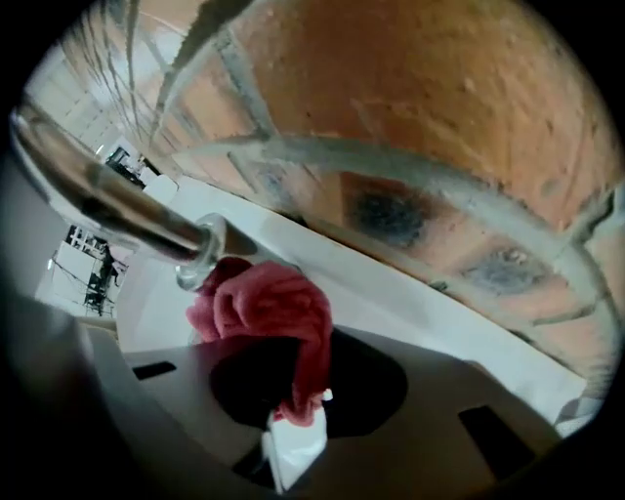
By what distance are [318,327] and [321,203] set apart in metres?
0.083

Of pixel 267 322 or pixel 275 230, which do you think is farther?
pixel 275 230

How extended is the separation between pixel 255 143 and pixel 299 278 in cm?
8.9

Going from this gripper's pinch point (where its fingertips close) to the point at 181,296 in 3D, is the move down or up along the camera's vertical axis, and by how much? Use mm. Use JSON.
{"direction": "down", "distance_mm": 32}

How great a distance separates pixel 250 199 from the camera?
162mm

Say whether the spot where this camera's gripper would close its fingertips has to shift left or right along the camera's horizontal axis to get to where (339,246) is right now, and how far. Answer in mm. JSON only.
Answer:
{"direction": "right", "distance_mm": 29}

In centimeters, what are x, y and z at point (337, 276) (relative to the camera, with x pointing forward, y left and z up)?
(11.7, -2.0, -2.3)

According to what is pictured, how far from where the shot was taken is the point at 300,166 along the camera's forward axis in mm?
67

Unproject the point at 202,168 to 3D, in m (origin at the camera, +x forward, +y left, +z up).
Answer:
(0.163, 0.154, 0.112)

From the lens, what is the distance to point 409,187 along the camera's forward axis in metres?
0.043

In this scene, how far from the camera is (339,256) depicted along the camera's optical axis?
11.8 cm

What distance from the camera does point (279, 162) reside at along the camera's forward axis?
0.238ft

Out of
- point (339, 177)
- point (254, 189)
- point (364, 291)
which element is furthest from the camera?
point (254, 189)

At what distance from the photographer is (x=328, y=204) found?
3.24 inches

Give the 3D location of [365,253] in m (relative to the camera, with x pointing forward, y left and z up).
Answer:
(0.106, -0.040, -0.004)

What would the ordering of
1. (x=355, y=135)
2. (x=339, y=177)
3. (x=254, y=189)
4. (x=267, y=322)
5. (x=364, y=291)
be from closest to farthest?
1. (x=355, y=135)
2. (x=339, y=177)
3. (x=267, y=322)
4. (x=364, y=291)
5. (x=254, y=189)

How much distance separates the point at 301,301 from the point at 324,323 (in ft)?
0.077

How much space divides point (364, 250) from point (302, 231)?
0.194 feet

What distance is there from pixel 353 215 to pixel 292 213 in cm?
6.3

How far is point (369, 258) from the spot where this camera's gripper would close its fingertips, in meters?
0.068

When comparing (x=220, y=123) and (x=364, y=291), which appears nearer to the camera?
(x=220, y=123)

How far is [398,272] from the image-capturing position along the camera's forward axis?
0.098 m

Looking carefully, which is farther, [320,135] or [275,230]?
[275,230]

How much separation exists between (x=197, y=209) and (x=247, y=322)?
0.888ft

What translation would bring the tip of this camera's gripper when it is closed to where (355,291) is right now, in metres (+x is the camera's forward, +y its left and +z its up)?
(0.004, -0.041, 0.019)

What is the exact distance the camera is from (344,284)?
0.115m

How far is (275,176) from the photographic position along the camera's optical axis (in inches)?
3.43
